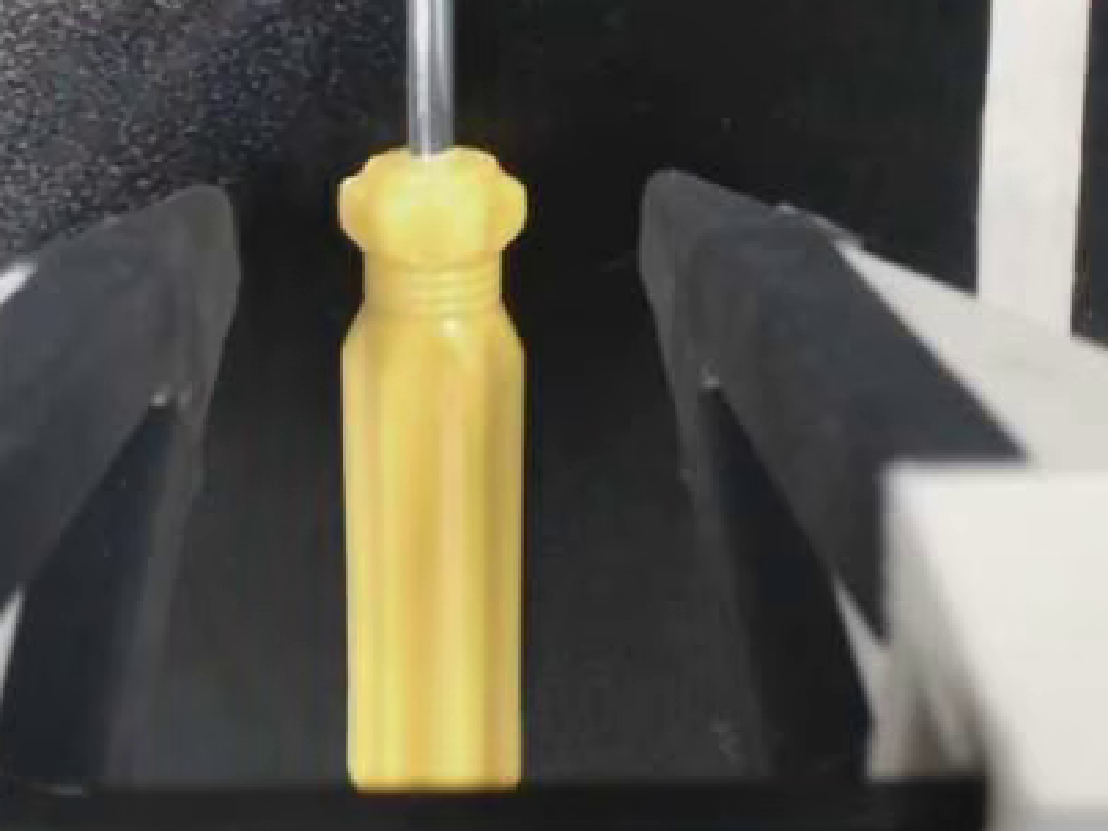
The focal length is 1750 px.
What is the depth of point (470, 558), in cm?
15.4
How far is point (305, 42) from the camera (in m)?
0.170
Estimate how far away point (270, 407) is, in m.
0.180
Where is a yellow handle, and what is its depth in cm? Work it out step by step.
Location: (431, 349)
Endpoints: (346, 468), (522, 468)
Size in the image = 522 - 346 = 176 px
Actual size ~ 1.6 cm
Distance from the camera = focal length * actual size / size in the image = 1750 * 1.6 / 176 = 15.9 cm
